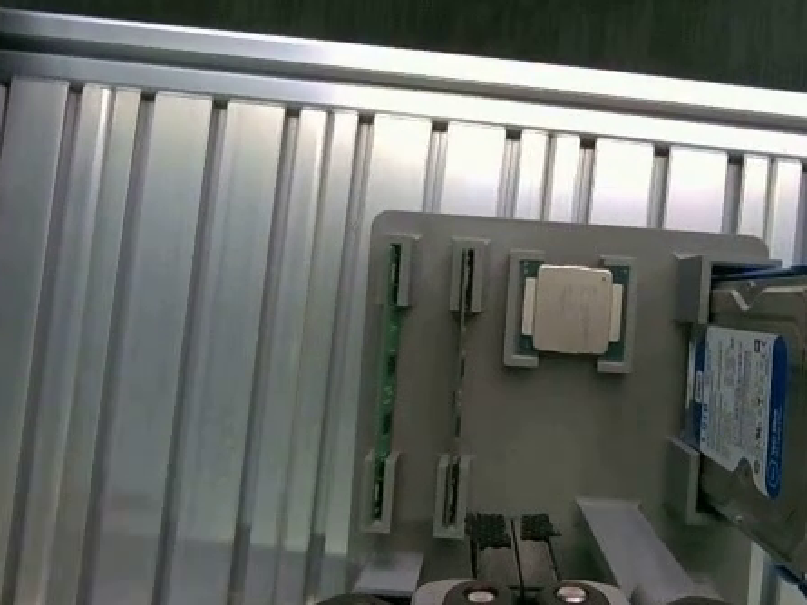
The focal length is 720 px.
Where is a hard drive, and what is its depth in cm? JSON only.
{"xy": [793, 437], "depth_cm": 24.2}
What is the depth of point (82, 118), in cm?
37.9
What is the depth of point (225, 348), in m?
0.37
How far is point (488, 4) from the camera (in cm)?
123.8
